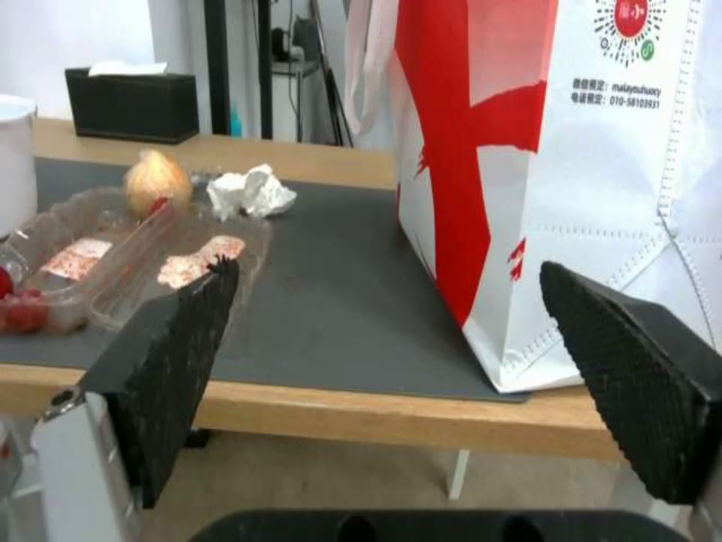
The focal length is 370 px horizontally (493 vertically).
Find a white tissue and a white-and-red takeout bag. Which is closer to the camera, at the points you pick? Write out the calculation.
White tissue: pixel (256, 190), depth ≈ 46.7 cm
White-and-red takeout bag: pixel (557, 125), depth ≈ 22.0 cm
Compare the depths: 22.0 < 46.7
Answer: white-and-red takeout bag
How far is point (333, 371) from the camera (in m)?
0.273
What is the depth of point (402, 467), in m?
1.171
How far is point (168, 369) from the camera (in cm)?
8.6
